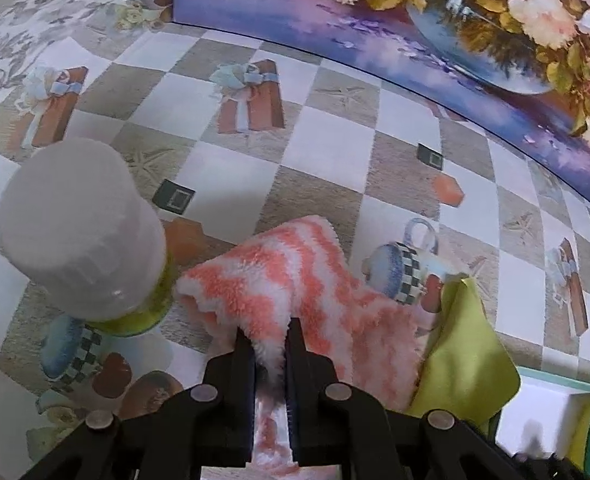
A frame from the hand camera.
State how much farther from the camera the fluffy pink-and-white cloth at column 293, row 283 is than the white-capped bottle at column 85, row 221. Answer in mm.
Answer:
about 39 millimeters
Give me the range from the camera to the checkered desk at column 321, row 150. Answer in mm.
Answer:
about 242 millimeters
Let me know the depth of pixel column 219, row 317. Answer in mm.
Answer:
about 111 millimeters
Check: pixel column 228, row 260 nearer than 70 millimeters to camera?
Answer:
nope
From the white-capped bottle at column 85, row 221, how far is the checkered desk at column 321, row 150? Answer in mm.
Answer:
about 188 millimeters
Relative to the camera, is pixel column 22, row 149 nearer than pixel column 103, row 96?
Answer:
yep
